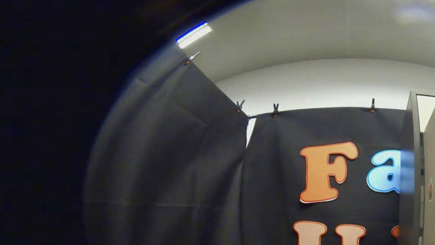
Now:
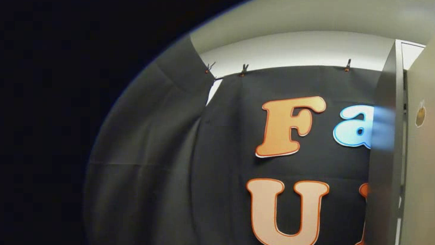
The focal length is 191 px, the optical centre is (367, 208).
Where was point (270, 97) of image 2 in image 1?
[305, 142]
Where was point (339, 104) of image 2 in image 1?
[369, 149]
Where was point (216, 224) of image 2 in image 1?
out of view
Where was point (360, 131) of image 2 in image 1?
[390, 176]
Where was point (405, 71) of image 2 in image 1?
[421, 133]
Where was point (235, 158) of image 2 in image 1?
[281, 198]
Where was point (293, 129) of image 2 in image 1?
[331, 177]
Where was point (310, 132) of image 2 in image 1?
[346, 180]
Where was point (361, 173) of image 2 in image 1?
[393, 217]
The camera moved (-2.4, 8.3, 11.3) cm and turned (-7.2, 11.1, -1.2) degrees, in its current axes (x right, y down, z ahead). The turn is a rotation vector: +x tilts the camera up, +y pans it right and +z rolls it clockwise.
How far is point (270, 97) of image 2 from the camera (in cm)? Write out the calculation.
Same point in image 1: (305, 142)
Lens distortion: too large to triangulate
Depth by eye: about 61.6 cm
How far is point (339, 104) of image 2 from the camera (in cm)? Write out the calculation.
Same point in image 1: (369, 149)
Lens distortion: too large to triangulate
Depth by eye: about 68.5 cm
